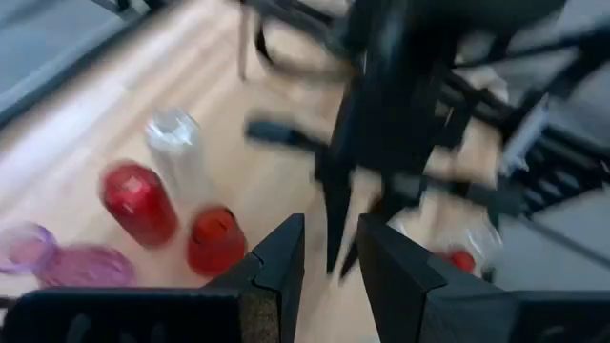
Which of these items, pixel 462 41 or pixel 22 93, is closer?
pixel 462 41

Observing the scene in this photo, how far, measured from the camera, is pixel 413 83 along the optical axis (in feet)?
0.54

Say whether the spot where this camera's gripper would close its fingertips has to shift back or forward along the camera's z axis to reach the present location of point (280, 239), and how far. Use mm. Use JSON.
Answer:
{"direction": "back", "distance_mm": 28}

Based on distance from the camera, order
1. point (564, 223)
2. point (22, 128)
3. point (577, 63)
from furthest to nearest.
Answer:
point (564, 223) > point (577, 63) > point (22, 128)

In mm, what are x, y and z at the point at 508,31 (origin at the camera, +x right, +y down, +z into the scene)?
(90, -63, 136)

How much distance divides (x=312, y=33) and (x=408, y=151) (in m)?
0.56

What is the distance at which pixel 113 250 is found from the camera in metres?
0.32

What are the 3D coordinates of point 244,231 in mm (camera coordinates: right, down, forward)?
(-80, 73, 396)

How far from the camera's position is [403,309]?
0.226 feet

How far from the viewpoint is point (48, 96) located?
47.5 cm

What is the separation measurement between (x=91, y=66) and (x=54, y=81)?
0.06 metres

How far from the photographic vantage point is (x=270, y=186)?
1.418 ft

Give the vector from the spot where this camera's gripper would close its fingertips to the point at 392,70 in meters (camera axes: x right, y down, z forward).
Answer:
(0.034, -0.074, 0.052)

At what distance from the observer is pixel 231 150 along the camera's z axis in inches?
17.60

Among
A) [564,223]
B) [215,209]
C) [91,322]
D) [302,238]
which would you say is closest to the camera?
[91,322]

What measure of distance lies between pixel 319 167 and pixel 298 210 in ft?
0.74

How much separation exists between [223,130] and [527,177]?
0.68m

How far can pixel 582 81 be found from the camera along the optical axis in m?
0.51

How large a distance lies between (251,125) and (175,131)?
0.13m

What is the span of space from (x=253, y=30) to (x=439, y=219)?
517 mm

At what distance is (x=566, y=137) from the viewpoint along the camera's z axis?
2.127 feet

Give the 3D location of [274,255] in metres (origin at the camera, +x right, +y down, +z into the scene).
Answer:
(-0.008, 0.019, 0.072)

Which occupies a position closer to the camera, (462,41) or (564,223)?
(462,41)

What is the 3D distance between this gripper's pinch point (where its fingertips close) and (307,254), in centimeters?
34.7

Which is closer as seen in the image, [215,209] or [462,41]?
[462,41]

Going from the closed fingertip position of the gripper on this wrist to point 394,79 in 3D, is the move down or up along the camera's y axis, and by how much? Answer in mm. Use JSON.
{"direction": "up", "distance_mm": 69}

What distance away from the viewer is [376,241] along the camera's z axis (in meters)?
0.08
